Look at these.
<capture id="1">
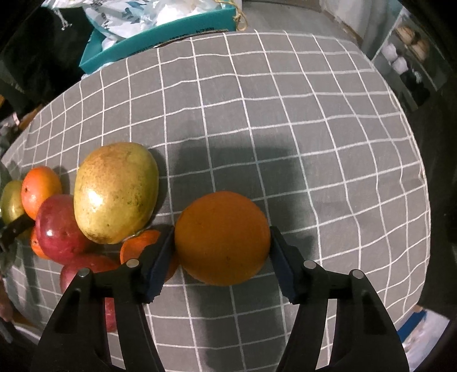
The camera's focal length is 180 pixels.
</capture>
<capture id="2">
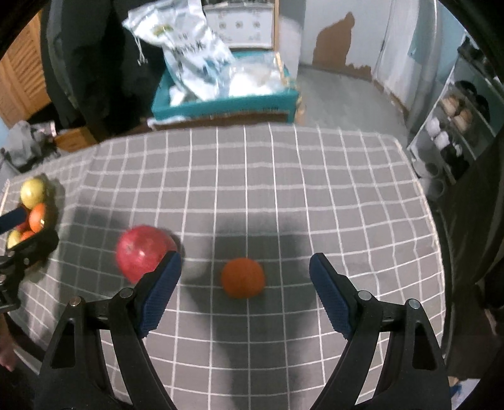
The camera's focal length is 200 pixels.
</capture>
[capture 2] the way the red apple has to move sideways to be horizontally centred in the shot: right.
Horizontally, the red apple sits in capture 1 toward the left.
